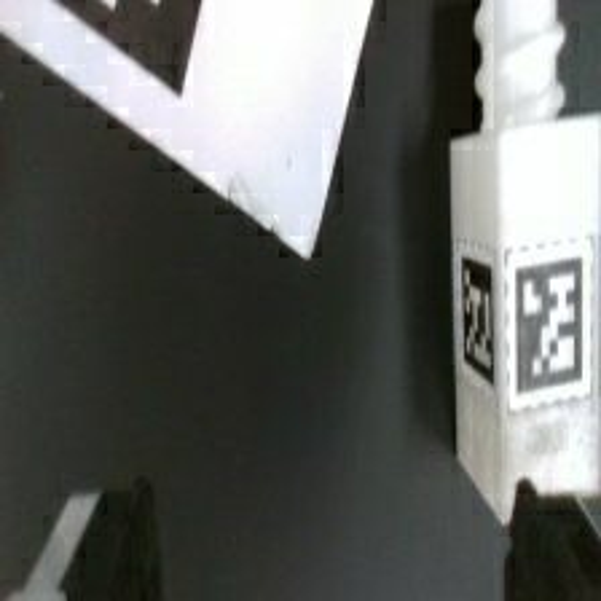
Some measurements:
Out of the spot at pixel column 532, row 358 and the spot at pixel column 457, row 374, which is closer in? The spot at pixel column 532, row 358
Give me the depth of the spot at pixel column 4, row 519. I need it in inches. 5.5 inches
How far off is the spot at pixel column 551, row 309 from the spot at pixel column 71, row 272 in inches? 5.7 inches
